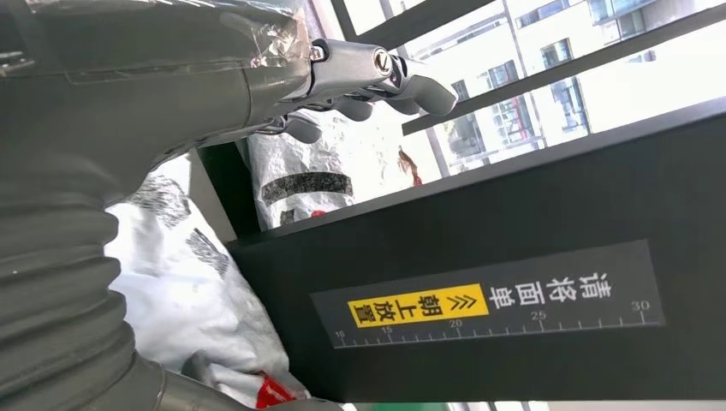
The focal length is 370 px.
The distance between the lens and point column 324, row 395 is 11.5 inches.
